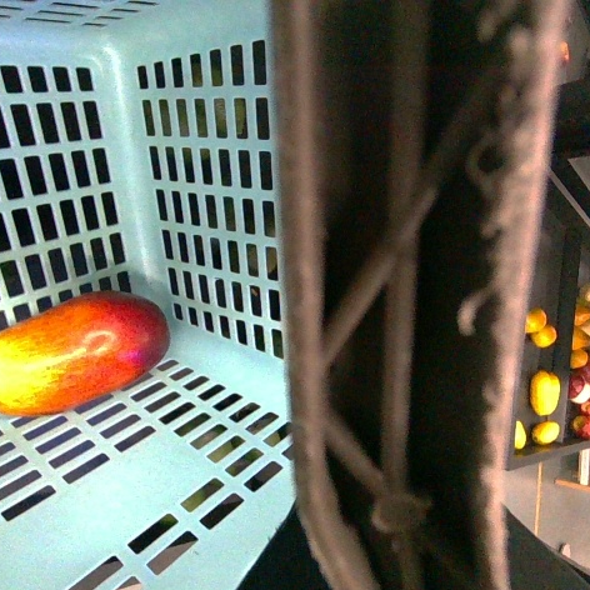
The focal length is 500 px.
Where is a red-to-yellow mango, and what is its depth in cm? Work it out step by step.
Pixel: (65, 353)
Opposite edges: (48, 310), (85, 403)
Span in the image = √((85 − 48)² + (403 − 310)²) = 100 px
True span ≈ 5.7 cm
Depth = focal length × true span ÷ span in the image = 500 × 5.7 ÷ 100 = 28.5 cm
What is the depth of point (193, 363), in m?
0.340
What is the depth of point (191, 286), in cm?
33.5
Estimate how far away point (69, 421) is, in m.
0.293
